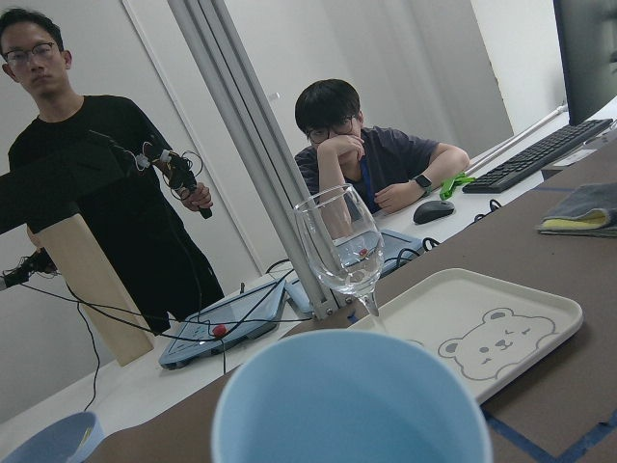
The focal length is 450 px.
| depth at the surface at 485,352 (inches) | 17.0 |
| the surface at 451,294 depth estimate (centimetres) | 55.9 |
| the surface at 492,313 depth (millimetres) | 483 |
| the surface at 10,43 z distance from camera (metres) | 1.169 |
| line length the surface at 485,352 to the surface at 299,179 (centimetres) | 31.6 |
